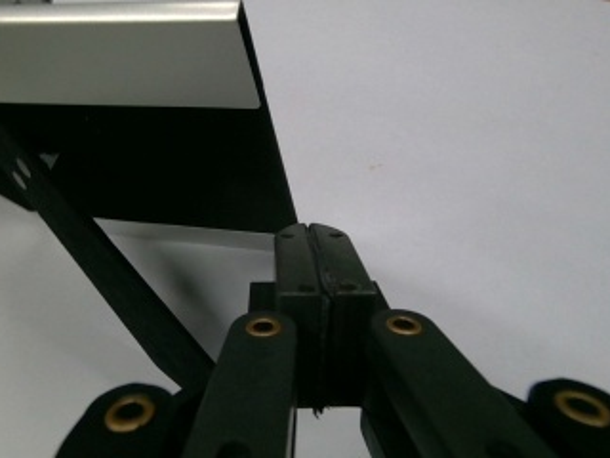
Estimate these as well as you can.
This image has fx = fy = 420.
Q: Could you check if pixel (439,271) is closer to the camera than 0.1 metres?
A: no
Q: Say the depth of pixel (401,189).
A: approximately 0.253 metres
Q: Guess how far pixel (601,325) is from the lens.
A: approximately 0.204 metres
